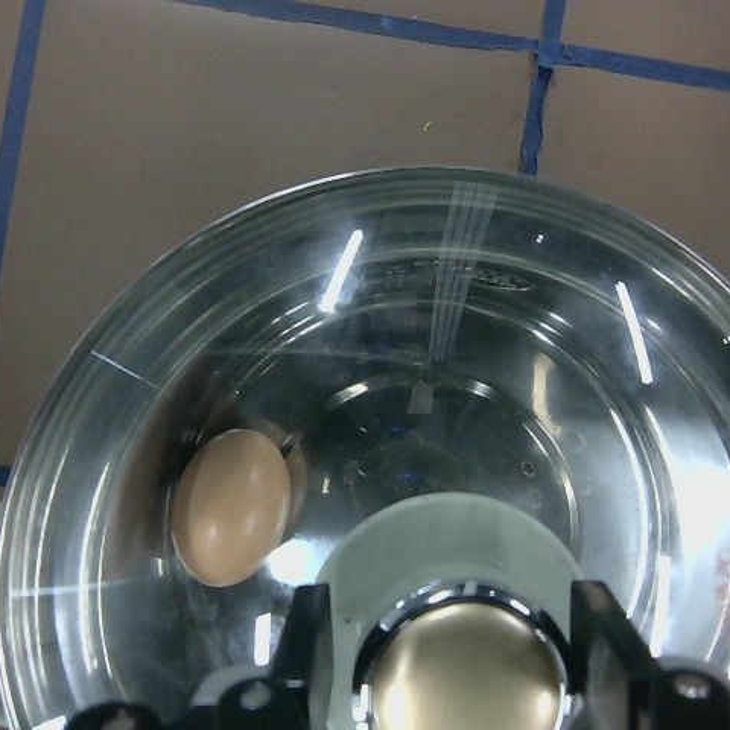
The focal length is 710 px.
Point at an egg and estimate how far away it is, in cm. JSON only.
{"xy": [231, 502], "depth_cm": 25.9}
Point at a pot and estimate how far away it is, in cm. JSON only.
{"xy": [478, 333], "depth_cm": 27.1}
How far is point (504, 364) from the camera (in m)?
0.280
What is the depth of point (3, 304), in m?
0.332
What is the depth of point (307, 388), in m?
0.281
